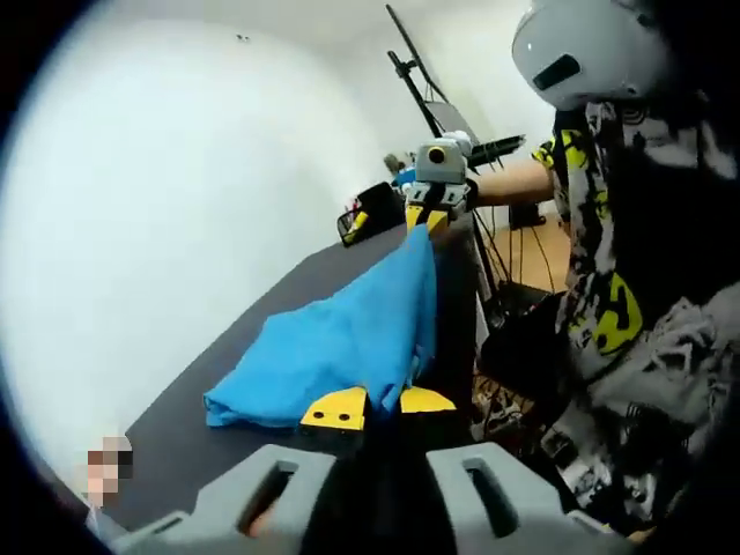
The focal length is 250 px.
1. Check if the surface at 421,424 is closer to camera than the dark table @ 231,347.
Yes
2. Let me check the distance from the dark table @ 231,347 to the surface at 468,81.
269.7 centimeters
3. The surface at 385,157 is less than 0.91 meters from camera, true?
No
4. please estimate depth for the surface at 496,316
116.7 centimeters
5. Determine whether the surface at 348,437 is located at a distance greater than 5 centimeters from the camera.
Yes
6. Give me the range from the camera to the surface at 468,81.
167.6 centimeters
